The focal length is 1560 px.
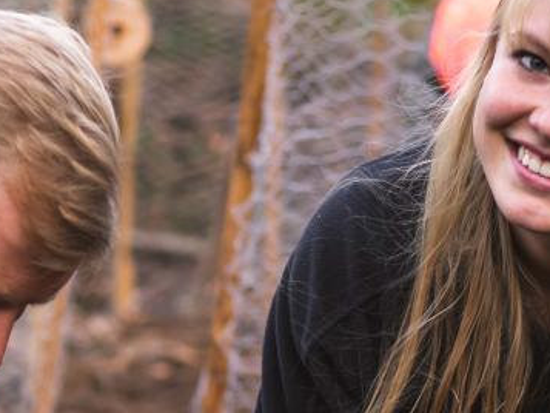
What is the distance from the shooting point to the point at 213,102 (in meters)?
8.03

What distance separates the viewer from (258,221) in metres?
3.52

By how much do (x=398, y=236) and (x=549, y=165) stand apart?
266mm

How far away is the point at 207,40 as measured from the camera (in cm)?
801

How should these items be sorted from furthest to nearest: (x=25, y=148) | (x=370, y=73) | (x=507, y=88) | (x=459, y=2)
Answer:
1. (x=370, y=73)
2. (x=459, y=2)
3. (x=507, y=88)
4. (x=25, y=148)

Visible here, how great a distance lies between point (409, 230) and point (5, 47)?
682 millimetres

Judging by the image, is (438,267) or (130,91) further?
(130,91)

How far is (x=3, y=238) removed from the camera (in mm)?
1630

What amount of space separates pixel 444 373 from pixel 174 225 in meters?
6.21

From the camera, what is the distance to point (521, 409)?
2.14m

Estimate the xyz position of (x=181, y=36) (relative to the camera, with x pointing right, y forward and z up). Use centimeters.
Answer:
(-48, 800, 87)

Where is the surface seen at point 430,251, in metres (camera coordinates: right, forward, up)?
(0.20, 2.05, -0.06)

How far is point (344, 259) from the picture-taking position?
2.09 m

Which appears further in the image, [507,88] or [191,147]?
[191,147]

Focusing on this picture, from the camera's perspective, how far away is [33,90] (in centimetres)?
162

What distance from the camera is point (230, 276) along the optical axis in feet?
9.88

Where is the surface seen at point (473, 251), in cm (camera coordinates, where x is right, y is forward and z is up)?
(26, 205, -6)

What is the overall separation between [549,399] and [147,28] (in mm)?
3371

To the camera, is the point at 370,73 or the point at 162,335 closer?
the point at 370,73

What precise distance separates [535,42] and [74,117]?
0.59 metres

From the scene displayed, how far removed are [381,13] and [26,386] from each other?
5.52ft

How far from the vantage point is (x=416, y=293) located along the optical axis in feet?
6.78

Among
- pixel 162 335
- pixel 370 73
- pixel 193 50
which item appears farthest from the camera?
pixel 193 50
